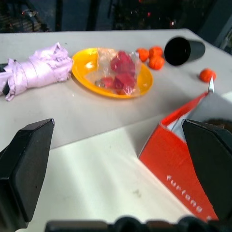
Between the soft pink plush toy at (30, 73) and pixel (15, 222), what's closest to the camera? For the soft pink plush toy at (30, 73) versus pixel (15, 222), closer to the camera is pixel (15, 222).
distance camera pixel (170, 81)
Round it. The distance between the lens and pixel (170, 81) is 50 cm.
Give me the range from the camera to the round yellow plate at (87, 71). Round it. Along the camera's viewing axis, the round yellow plate at (87, 71) is 43 cm out.
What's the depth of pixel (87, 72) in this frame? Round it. From where the picture was taken, pixel (87, 72) is about 43 cm away.
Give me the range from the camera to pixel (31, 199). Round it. The camera sees pixel (31, 199) at a depth of 7 cm.
